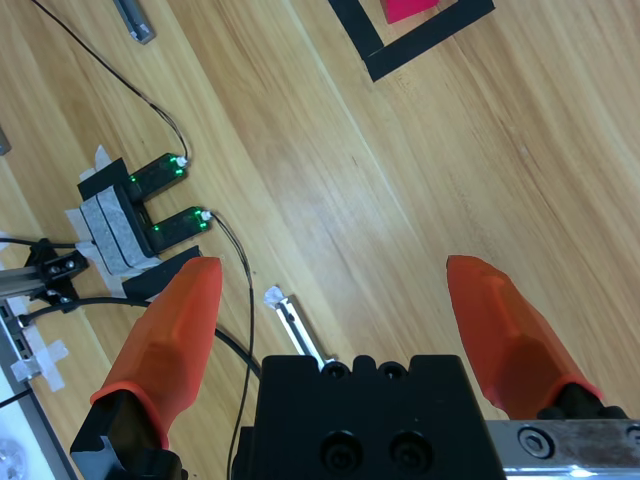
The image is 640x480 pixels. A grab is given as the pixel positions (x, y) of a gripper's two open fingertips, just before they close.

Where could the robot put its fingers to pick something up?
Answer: [[128, 170], [173, 258]]

